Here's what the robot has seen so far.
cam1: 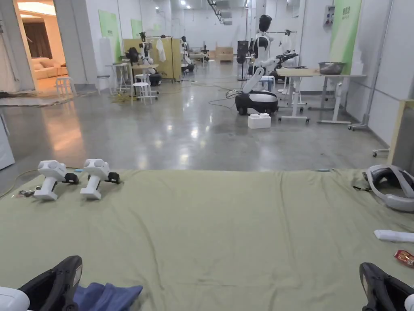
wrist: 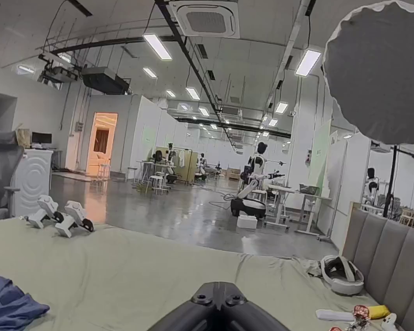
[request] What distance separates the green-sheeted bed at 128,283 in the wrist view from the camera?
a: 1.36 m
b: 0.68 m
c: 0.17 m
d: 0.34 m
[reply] b
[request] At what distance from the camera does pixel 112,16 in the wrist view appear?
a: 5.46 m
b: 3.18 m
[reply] a
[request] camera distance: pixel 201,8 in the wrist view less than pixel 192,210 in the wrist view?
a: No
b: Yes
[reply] b
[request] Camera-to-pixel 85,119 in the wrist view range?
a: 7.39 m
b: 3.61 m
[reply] a
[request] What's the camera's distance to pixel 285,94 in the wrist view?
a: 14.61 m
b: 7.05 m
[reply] b
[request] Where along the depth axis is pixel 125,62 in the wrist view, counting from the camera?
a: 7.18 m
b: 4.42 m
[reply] a
